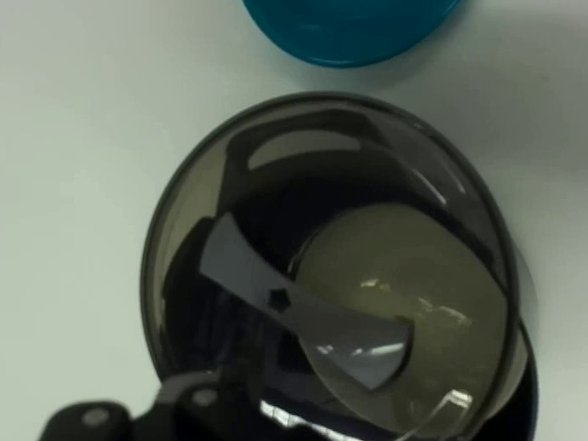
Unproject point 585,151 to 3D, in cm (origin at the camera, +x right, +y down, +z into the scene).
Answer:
(10.0, -2.3, 21.3)

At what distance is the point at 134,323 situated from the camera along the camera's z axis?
0.301 metres

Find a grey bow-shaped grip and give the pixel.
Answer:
(280, 299)

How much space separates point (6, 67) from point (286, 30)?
15.2 centimetres

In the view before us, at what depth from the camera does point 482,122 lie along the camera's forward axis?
22.5 centimetres

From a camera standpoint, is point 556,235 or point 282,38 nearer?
point 556,235

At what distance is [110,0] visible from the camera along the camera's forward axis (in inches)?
11.03

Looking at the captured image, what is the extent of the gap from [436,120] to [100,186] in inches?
6.25

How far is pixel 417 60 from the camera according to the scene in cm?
23.1

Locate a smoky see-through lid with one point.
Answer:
(305, 193)

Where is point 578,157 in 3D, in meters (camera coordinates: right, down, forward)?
(0.098, -0.022, 0.214)

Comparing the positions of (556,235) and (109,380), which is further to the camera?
(109,380)

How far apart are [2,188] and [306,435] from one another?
0.904 feet

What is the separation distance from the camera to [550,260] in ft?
0.728

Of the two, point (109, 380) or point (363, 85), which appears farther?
point (109, 380)

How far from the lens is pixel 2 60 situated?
30.9cm

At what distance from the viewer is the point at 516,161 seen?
0.729ft

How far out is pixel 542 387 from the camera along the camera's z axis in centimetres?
22.9

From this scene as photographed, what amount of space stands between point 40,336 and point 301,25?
0.688ft
